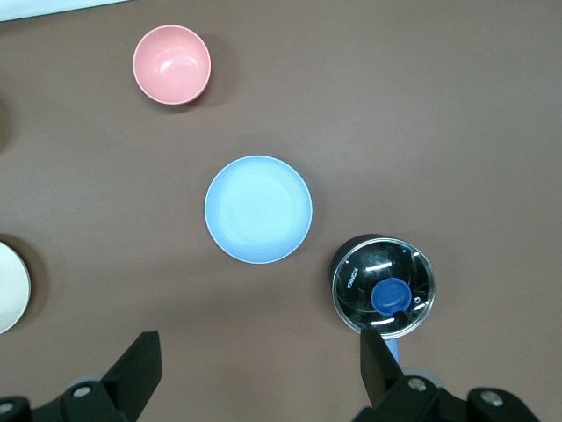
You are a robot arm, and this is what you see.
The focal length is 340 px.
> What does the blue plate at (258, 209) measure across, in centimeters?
19.8cm wide.
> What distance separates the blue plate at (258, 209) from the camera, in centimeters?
Estimated at 64.6cm.
